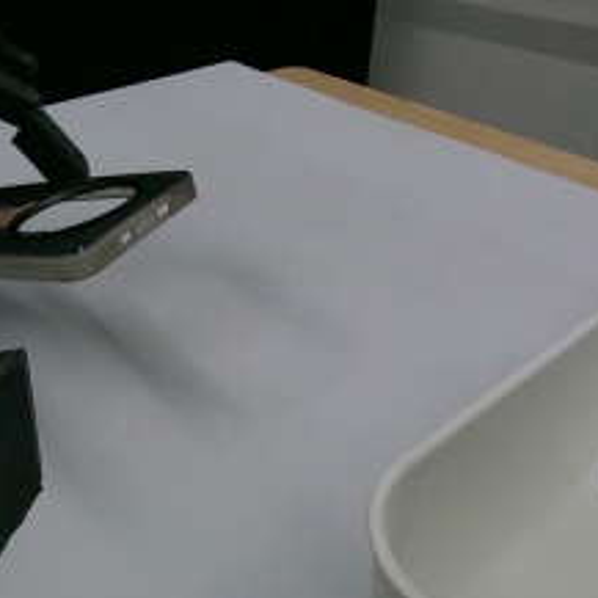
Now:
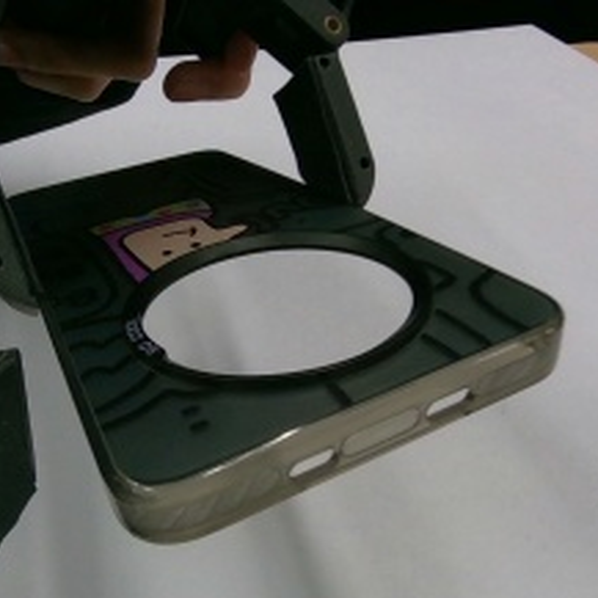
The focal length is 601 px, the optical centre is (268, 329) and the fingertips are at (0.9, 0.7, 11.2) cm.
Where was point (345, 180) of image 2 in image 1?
[74, 167]
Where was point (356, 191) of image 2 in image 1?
[82, 170]
